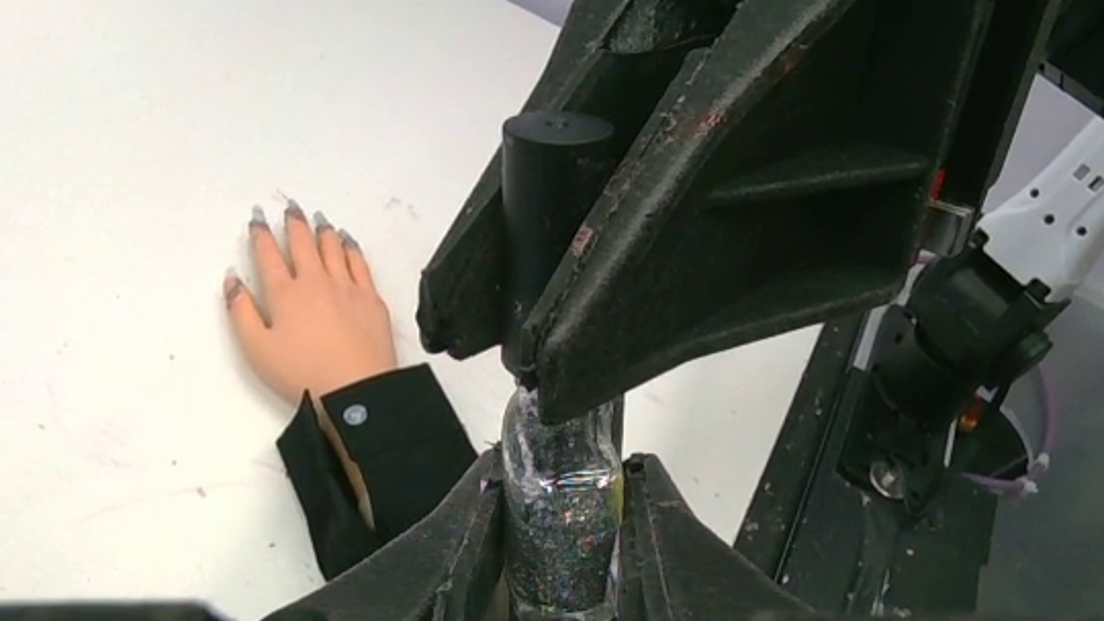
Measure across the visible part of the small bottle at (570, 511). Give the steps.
Actual span ≈ 1.6 cm
Endpoints: (508, 511), (620, 511)
Span in the image = 620 - 508 = 112 px
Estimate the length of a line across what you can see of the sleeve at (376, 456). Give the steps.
Actual span ≈ 9.0 cm
Endpoints: (300, 495), (457, 416)
Span in the image = √((457 - 300)² + (495 - 416)²) = 176 px
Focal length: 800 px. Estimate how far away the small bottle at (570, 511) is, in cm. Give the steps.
Distance from the camera = focal length · actual span / span in the image = 800 · 1.6 / 112 = 11.4 cm
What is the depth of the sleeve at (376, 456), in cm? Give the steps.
Distance from the camera = focal length · actual span / span in the image = 800 · 9.0 / 176 = 40.9 cm
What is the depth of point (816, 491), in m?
0.529
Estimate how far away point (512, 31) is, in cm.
79.4
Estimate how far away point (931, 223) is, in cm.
14.9
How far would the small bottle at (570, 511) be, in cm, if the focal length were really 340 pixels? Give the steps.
Distance from the camera = focal length · actual span / span in the image = 340 · 1.6 / 112 = 4.9 cm
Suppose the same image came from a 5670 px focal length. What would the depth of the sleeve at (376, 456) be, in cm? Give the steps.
Distance from the camera = focal length · actual span / span in the image = 5670 · 9.0 / 176 = 289.9 cm
